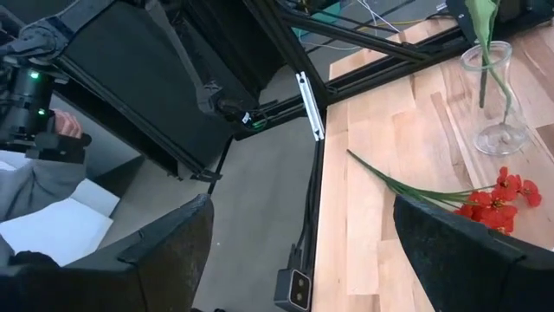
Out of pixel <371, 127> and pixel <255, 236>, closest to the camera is pixel <371, 127>.
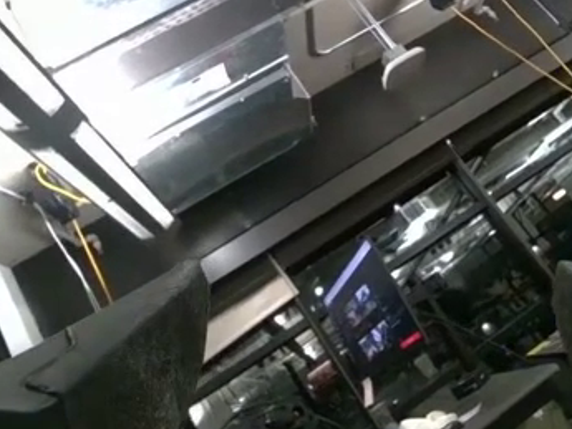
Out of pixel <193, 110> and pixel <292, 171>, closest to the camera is pixel <193, 110>.
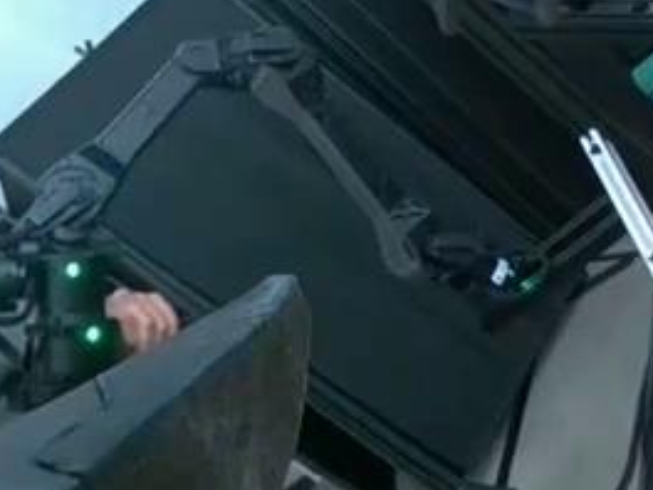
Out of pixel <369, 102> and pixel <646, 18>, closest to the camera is pixel <646, 18>.
